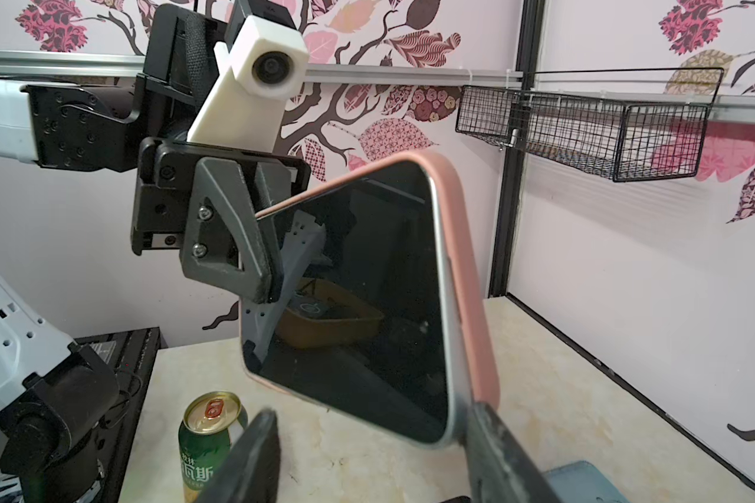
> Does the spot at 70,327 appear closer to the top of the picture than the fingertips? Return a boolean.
True
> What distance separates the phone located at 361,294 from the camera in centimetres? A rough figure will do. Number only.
13
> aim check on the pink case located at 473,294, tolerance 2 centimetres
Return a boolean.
False
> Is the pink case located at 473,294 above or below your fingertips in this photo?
Above
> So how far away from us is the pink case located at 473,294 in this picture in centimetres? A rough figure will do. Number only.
10
